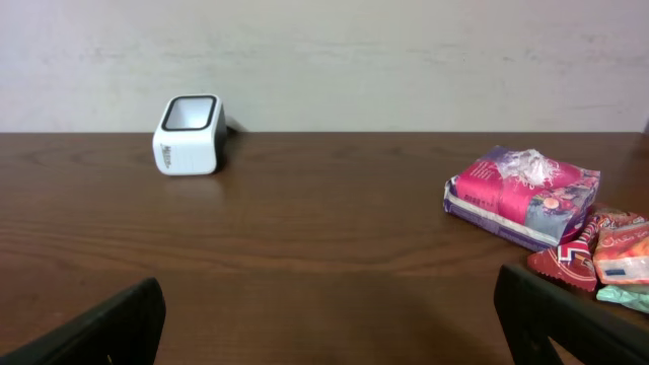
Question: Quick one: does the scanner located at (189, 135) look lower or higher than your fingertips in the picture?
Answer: higher

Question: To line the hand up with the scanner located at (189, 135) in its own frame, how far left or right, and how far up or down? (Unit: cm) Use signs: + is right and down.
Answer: -18.8, 6.1

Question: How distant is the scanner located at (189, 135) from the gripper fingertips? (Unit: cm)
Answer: 42.0

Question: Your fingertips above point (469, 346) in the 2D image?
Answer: yes

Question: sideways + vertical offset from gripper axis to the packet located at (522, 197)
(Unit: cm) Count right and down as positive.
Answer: 20.3, 8.1

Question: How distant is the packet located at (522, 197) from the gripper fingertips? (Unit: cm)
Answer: 31.3

